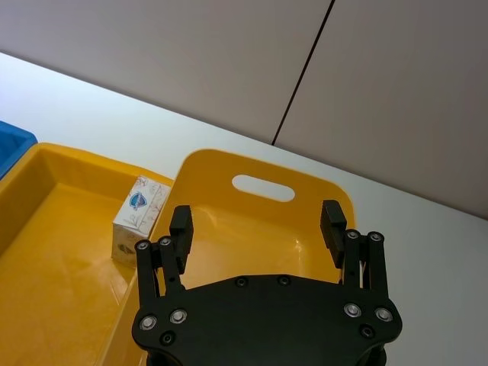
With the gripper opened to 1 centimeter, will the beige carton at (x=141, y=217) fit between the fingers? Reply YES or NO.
NO

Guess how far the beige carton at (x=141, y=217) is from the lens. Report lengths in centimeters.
Around 27.9 centimeters.

